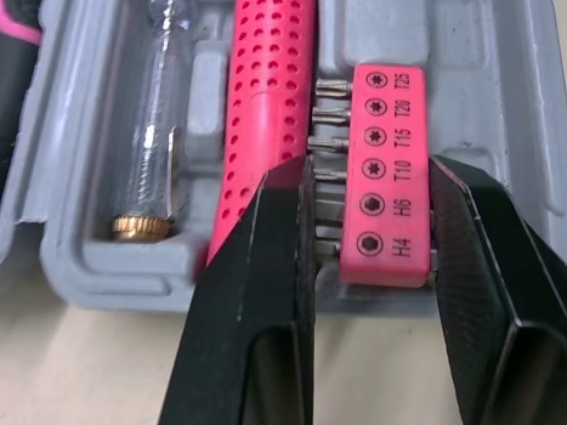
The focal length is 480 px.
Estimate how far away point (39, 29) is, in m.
0.124
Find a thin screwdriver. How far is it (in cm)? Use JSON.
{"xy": [148, 199], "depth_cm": 11.6}
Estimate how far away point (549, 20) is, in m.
0.121
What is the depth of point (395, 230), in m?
0.094
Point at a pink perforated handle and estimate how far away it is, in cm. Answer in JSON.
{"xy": [270, 63], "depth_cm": 11.9}
